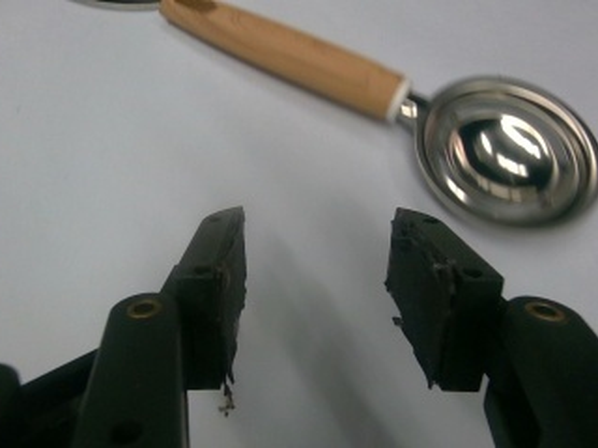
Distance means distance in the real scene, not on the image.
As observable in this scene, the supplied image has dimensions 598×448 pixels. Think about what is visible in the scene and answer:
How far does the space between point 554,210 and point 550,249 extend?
0.016m

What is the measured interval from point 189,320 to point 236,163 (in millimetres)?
103

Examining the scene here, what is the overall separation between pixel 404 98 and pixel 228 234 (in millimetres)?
112

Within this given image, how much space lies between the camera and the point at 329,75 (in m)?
0.169

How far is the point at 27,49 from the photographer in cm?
18.1

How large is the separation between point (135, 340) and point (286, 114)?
0.137m

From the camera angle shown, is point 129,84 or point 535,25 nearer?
point 129,84

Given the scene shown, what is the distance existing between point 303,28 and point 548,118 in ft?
0.388

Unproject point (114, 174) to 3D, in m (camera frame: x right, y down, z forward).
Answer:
(-0.074, -0.020, 0.159)

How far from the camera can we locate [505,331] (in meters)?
0.068

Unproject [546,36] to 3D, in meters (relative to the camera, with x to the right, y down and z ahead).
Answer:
(0.127, -0.097, 0.215)

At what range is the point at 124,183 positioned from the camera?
0.158 meters

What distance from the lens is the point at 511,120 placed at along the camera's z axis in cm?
17.2

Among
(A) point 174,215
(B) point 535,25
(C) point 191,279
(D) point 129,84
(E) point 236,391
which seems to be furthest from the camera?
(B) point 535,25

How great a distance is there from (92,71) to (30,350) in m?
0.122

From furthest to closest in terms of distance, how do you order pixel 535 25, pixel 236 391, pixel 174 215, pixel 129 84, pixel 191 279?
pixel 535 25 > pixel 129 84 > pixel 174 215 > pixel 236 391 > pixel 191 279

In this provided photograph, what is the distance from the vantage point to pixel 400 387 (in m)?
0.138

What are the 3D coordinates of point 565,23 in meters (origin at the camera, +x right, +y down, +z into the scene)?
(0.140, -0.106, 0.221)

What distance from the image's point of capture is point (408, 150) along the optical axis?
0.177 metres

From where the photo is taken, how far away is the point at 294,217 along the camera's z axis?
159mm

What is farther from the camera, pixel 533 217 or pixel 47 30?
pixel 47 30

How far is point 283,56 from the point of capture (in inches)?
6.77

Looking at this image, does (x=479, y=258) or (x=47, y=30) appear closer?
(x=479, y=258)
